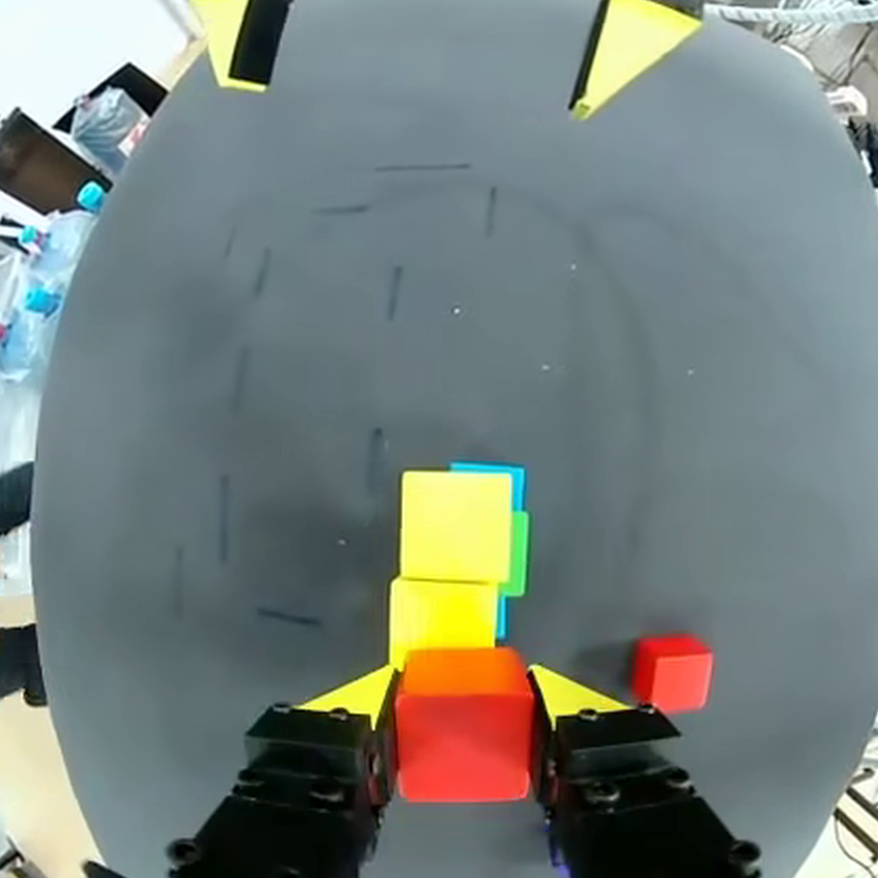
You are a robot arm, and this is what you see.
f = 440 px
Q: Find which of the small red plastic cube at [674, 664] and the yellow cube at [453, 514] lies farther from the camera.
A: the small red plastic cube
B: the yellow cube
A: A
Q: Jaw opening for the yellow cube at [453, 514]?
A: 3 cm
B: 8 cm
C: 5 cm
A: A
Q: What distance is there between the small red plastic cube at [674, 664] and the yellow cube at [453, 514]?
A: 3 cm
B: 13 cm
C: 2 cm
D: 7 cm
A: B
